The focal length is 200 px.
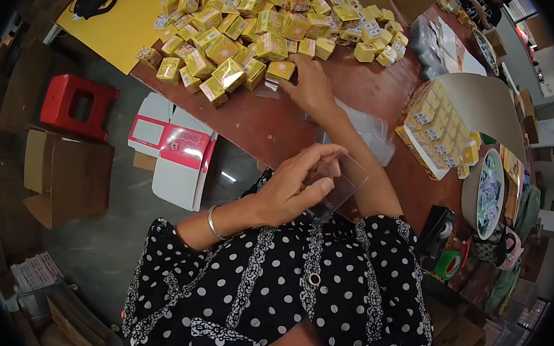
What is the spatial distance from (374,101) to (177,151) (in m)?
0.77

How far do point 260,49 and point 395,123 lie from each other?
0.36 meters

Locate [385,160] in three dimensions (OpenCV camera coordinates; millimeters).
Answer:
(249, -28, 408)

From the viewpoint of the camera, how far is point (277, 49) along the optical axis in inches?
12.57

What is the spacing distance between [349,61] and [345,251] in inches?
16.99

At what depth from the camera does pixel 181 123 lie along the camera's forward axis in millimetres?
783

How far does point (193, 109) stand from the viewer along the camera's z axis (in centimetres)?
38.7

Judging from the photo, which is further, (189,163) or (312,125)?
(189,163)

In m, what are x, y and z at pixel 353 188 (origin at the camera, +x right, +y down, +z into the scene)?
(0.136, 0.027, 0.336)

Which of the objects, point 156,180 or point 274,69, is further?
point 156,180

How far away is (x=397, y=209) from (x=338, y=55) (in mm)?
380

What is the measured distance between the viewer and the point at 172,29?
346mm

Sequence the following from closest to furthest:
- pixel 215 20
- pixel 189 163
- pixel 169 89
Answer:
pixel 215 20, pixel 169 89, pixel 189 163

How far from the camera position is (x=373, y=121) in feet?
1.29

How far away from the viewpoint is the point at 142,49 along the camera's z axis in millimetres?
323

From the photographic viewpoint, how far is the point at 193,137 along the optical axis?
791 millimetres

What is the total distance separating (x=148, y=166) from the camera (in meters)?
0.79

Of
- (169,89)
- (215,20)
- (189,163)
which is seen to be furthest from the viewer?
(189,163)

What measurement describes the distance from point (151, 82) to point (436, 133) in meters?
0.70

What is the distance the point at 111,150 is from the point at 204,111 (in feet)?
3.34

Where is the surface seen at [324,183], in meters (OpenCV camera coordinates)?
(0.055, 0.012, 0.226)

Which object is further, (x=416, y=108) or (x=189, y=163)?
(x=189, y=163)

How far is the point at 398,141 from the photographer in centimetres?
43.1
